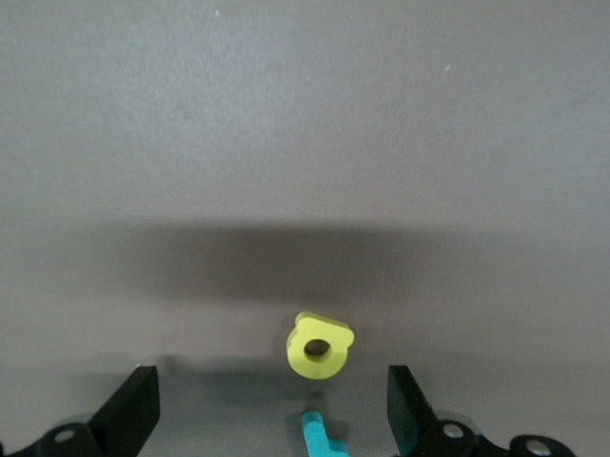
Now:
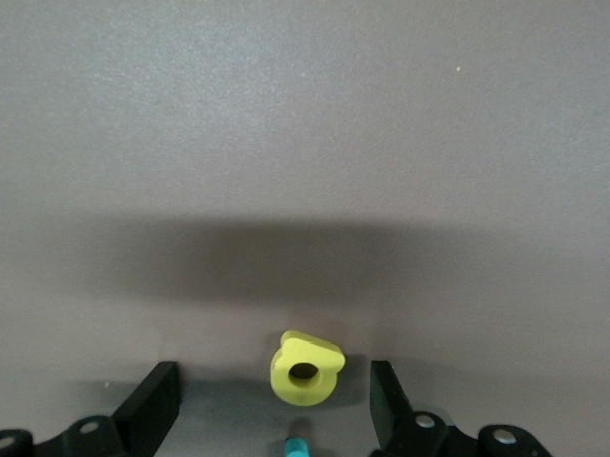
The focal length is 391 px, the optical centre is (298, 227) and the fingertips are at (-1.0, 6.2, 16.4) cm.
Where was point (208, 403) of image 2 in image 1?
[223, 383]
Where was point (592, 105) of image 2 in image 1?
[571, 96]
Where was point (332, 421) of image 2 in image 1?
[344, 393]
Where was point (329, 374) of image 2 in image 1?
[340, 350]
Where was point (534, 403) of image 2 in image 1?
[545, 385]
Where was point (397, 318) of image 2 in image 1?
[406, 310]
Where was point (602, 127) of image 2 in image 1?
[581, 115]
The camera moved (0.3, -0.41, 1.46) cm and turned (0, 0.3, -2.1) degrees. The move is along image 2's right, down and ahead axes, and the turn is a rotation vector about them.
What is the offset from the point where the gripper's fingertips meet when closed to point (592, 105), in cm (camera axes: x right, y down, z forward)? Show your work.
In image 1: (571, 96)
Lens distortion: small
Without the rotation = (571, 96) rotated by (0, -0.3, 2.1) degrees = (573, 106)
Parallax in x = 573 − 592 = -19 px
Pixels from centre = 573 − 298 = 275 px
Depth = (focal length × move right − pixels from centre × move ahead) ÷ parallax = (391 × 0.3 − 275 × 1.46) ÷ (-19) = (117.3 − 401.5) ÷ (-19) = -284.2 ÷ (-19) = 15.0 cm
Right of the camera = (x − centre x) × depth ÷ focal length = (592 − 298) × 15.0 ÷ 391 = 11.3 cm
Down from the camera = (y − centre y) × depth ÷ focal length = (105 − 227) × 15.0 ÷ 391 = -4.7 cm
Offset = (right, down, depth) − fingertips = (11.3, -4.7, 15.0) − (-1.0, 6.2, 16.4) = (12.3, -10.9, -1.4) cm
If I closed now, would that point be between the fingertips? no
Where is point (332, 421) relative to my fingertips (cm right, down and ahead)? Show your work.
In image 1: (344, 393)
Lens distortion: small
Without the rotation = (344, 393) rotated by (0, -0.3, 2.1) degrees = (336, 394)
Parallax in y = 394 − 421 = -27 px
Pixels from centre = 394 − 227 = 167 px
Depth = (focal length × move down − pixels from centre × move ahead) ÷ parallax = (391 × (-0.41) − 167 × 1.46) ÷ (-27) = (-160.31 − 243.82) ÷ (-27) = -404.13 ÷ (-27) = 15.0 cm
Right of the camera = (x − centre x) × depth ÷ focal length = (332 − 298) × 15.0 ÷ 391 = 1.3 cm
Down from the camera = (y − centre y) × depth ÷ focal length = (421 − 227) × 15.0 ÷ 391 = 7.4 cm
Offset = (right, down, depth) − fingertips = (1.3, 7.4, 15.0) − (-1.0, 6.2, 16.4) = (2.3, 1.2, -1.4) cm
If I closed now, would that point be between the fingertips? maybe
